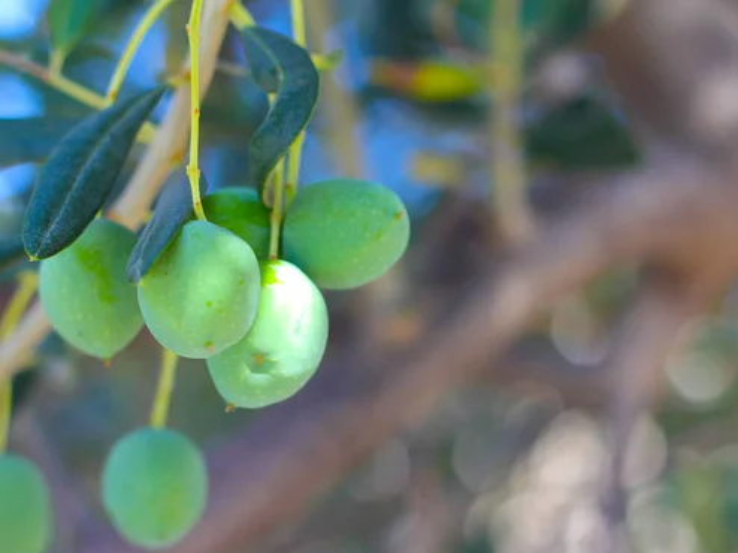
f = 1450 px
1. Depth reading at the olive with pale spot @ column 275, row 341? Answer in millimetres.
About 233 mm.
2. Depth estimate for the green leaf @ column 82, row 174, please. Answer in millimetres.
Around 252 mm.
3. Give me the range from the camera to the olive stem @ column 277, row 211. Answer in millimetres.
Depth: 247 mm.
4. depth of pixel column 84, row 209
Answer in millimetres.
It's 244 mm away.
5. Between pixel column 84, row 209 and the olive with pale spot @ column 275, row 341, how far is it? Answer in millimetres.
Best guess: 42 mm.
